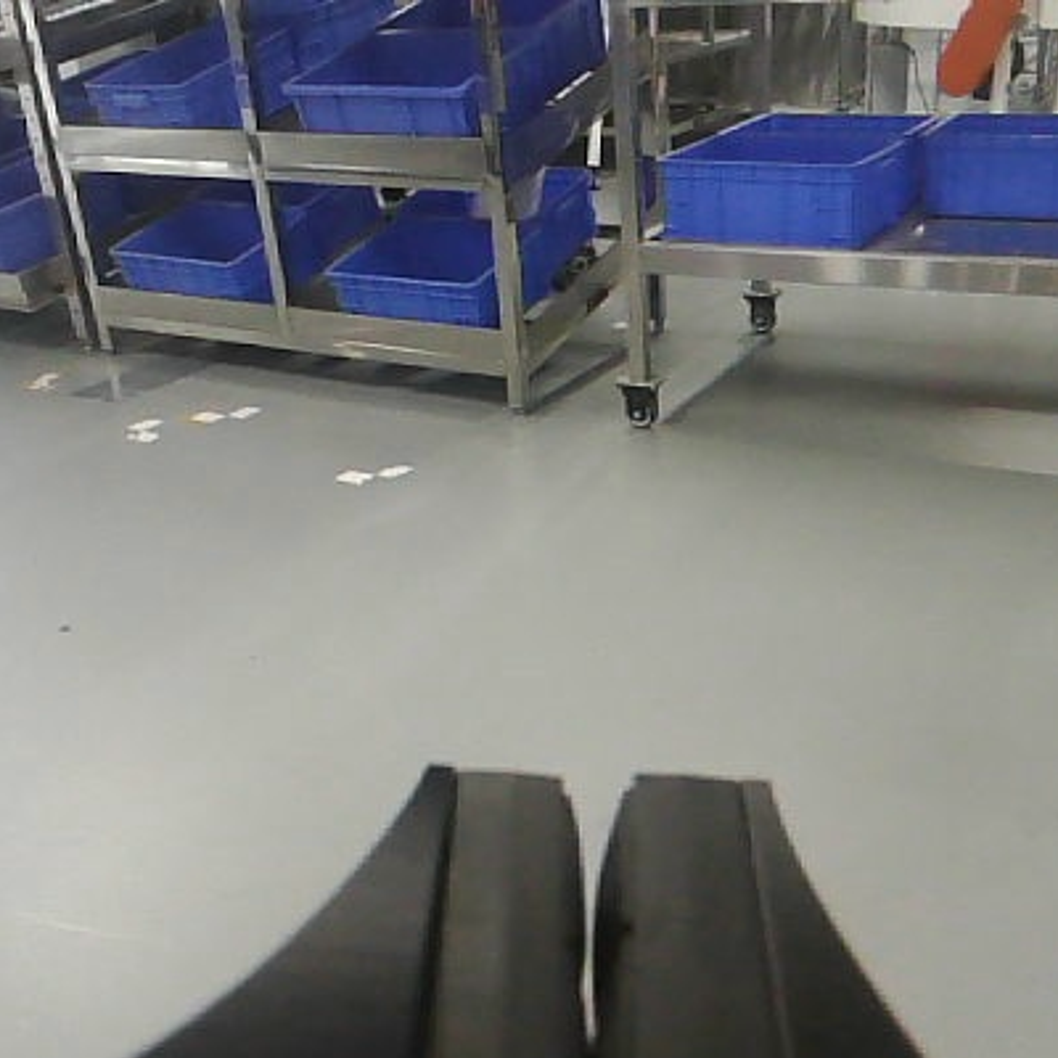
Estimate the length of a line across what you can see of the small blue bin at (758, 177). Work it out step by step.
Actual size ≈ 51.0 cm
Opposite edges: (664, 174), (915, 184)
Apparent size = sqrt((915 - 664)^2 + (184 - 174)^2) = 251 px
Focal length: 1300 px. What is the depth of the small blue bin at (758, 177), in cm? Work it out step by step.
Distance from the camera = focal length * actual size / apparent size = 1300 * 51.0 / 251 = 264.1 cm
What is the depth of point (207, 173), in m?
2.956
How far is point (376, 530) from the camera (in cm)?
233.5
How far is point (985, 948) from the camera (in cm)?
133.0
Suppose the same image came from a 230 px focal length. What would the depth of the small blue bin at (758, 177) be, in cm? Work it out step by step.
Distance from the camera = focal length * actual size / apparent size = 230 * 51.0 / 251 = 46.7 cm
